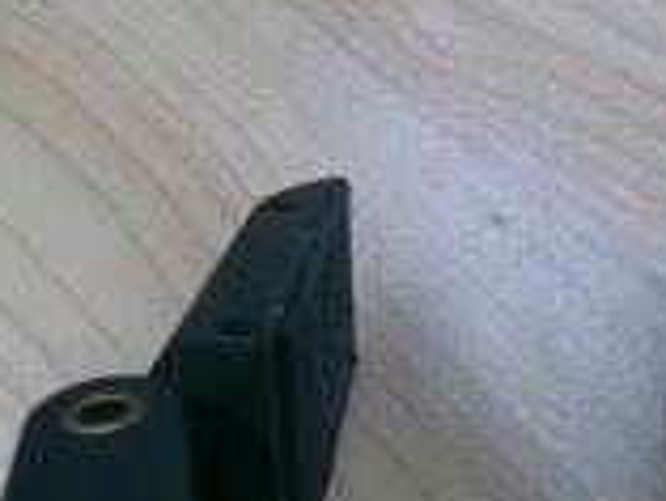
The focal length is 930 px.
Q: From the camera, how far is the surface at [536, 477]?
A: approx. 101mm
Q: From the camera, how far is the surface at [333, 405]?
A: approx. 88mm
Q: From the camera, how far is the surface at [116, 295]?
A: approx. 119mm
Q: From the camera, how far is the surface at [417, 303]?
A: approx. 113mm
